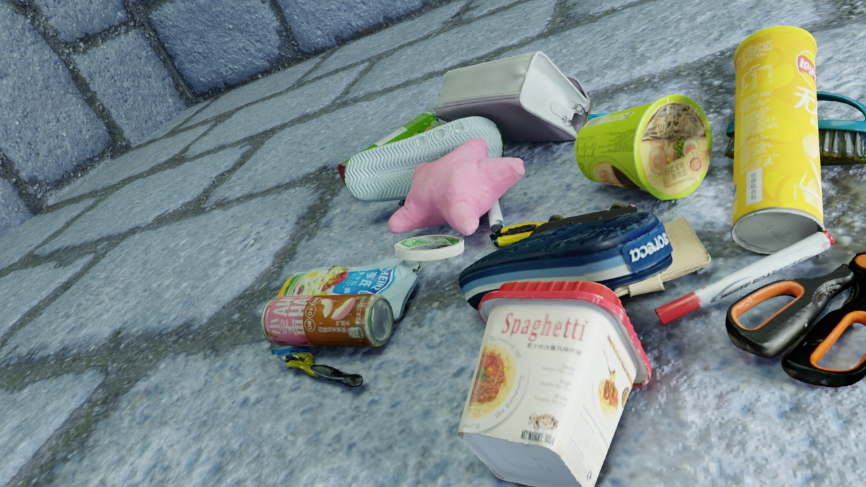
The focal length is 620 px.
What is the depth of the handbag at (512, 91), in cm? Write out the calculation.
Edges: (435, 104), (591, 105)
Real span across the view ≈ 23.7 cm
Span in pixels = sqrt((591 - 435)^2 + (105 - 104)^2) = 156 px
Distance = focal length * real span / span in pixels = 620 * 23.7 / 156 = 94.2 cm
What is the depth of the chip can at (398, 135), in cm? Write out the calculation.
Edges: (338, 173), (436, 117)
Real span across the view ≈ 19.7 cm
Span in pixels = sqrt((436 - 338)^2 + (173 - 117)^2) = 113 px
Distance = focal length * real span / span in pixels = 620 * 19.7 / 113 = 108.1 cm
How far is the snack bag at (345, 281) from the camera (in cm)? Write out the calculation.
Edges: (289, 277), (408, 300)
Real span across the view ≈ 15.1 cm
Span in pixels = sqrt((408 - 289)^2 + (300 - 277)^2) = 121 px
Distance = focal length * real span / span in pixels = 620 * 15.1 / 121 = 77.4 cm
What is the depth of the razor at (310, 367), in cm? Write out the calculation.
Edges: (271, 349), (363, 382)
Real span across the view ≈ 10.4 cm
Span in pixels = sqrt((363 - 271)^2 + (382 - 349)^2) = 98 px
Distance = focal length * real span / span in pixels = 620 * 10.4 / 98 = 65.8 cm
